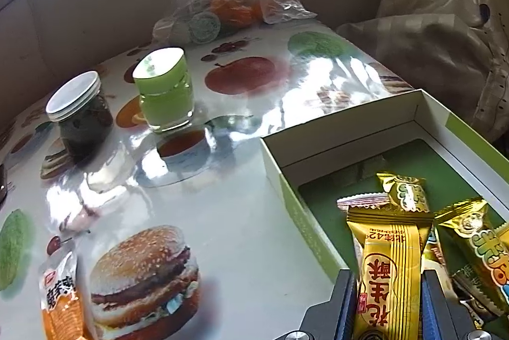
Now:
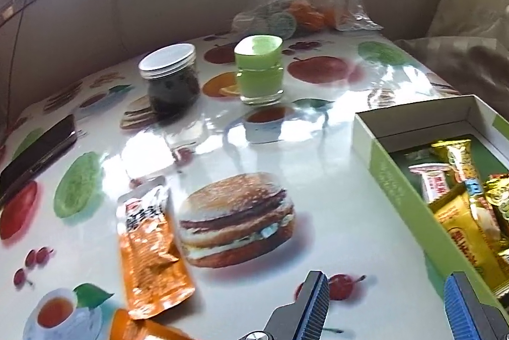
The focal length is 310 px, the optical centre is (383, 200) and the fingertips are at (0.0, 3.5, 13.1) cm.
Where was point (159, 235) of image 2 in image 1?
[73, 315]
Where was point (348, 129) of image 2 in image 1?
[260, 156]
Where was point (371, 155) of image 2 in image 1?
[283, 193]
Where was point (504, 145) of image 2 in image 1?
[462, 150]
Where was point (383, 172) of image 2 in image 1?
[297, 216]
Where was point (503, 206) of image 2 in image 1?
[476, 239]
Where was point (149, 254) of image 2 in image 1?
[67, 338]
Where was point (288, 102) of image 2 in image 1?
[200, 123]
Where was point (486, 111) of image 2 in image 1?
[437, 109]
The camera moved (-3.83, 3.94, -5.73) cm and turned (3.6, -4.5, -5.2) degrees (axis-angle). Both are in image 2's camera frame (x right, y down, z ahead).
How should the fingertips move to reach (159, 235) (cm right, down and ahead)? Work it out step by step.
Same point in image 1: (73, 315)
Lens distortion: too large to triangulate
Depth by eye ≈ 18.2 cm
Right of the camera ≈ -16.3 cm
Down from the camera ≈ 2.5 cm
From the fingertips = (right, down, depth) − fingertips = (-16.3, 2.5, 18.2) − (0.0, 3.5, 13.1) = (-16.3, -1.0, 5.1) cm
If I closed now, would that point be between the fingertips? no
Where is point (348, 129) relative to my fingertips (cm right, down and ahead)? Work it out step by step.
Same point in image 1: (260, 156)
Lens distortion: too large to triangulate
Depth by eye ≈ 30.0 cm
Right of the camera ≈ -3.5 cm
Down from the camera ≈ -7.1 cm
From the fingertips = (right, down, depth) − fingertips = (-3.5, -7.1, 30.0) − (0.0, 3.5, 13.1) = (-3.5, -10.6, 16.9) cm
If I closed now, would that point be between the fingertips? no
